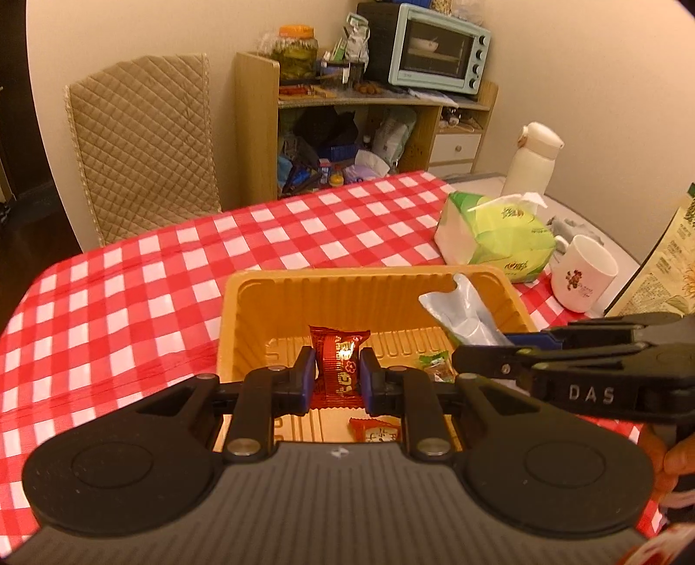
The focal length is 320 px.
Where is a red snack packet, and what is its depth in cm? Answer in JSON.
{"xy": [341, 363], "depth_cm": 14.1}
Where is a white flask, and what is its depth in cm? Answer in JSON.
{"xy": [532, 159], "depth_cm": 39.6}
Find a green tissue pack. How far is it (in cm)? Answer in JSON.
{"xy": [500, 235], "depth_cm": 34.3}
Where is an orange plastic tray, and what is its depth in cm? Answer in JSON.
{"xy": [304, 300], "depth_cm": 28.7}
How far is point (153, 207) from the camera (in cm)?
87.5
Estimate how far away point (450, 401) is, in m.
0.090
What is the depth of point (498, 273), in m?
0.307
